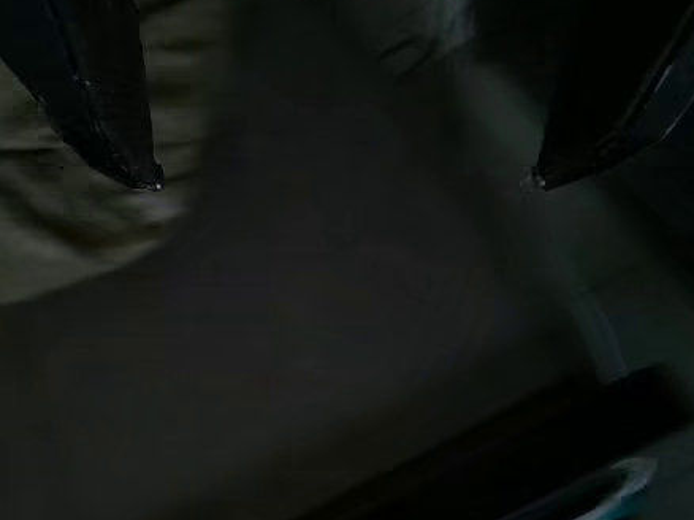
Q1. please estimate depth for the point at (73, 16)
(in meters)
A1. Maybe 0.069 m.

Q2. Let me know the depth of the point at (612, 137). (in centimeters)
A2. About 9.2 cm.

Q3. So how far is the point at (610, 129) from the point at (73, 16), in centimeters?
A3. My estimate is 7.3 cm.

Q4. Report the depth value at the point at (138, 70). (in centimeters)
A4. 9.5 cm.

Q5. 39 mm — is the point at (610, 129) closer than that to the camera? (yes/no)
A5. No

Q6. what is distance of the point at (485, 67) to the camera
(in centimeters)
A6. I'd say 82.1 cm.

